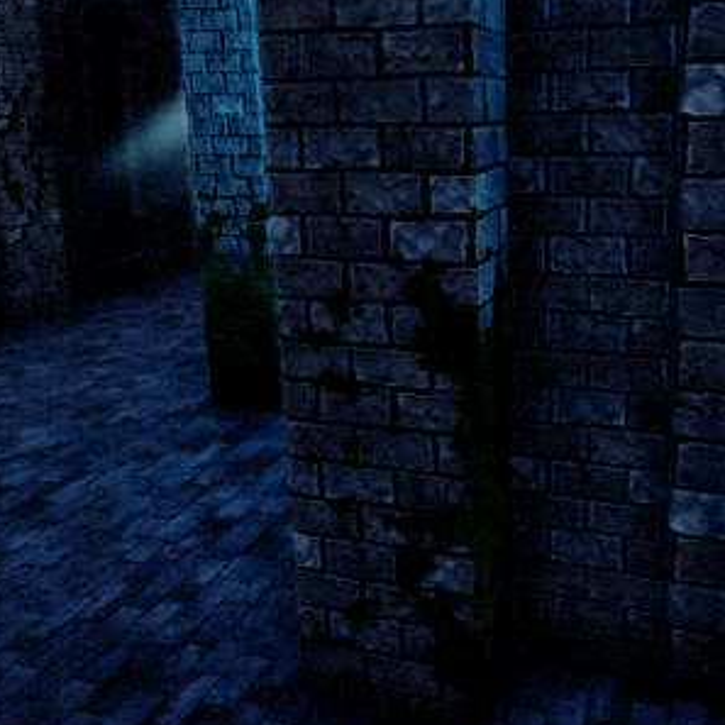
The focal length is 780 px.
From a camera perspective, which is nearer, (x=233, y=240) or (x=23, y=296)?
(x=233, y=240)

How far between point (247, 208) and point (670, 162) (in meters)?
4.83

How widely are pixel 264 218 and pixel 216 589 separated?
339 centimetres

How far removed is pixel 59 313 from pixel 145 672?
8.68 m

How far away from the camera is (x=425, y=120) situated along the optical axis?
3104 mm

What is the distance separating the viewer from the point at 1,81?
10.9 meters

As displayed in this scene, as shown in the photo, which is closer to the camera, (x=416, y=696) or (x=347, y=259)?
(x=347, y=259)

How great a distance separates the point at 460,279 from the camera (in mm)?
3260

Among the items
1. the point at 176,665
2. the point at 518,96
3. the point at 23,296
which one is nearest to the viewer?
the point at 518,96

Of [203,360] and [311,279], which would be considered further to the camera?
[203,360]

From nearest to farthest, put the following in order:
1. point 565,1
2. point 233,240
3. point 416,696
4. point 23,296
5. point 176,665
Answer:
point 565,1
point 416,696
point 176,665
point 233,240
point 23,296

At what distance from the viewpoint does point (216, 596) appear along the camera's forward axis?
5.19 metres

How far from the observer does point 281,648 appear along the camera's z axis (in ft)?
15.3

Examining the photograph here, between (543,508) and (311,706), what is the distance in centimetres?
149

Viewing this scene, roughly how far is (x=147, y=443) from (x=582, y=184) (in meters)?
5.27

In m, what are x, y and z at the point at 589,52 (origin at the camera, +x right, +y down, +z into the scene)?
(1.00, -1.37, 3.19)

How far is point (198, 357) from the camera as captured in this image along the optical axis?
32.2 feet

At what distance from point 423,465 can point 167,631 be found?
2.14 metres

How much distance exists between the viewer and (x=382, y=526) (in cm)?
382

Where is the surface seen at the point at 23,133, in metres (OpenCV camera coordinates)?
(-4.57, -3.23, 11.30)

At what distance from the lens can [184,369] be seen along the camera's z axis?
9.41 metres

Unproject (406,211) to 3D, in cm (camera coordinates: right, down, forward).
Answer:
(19, -65, 327)

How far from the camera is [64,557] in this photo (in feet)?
19.0
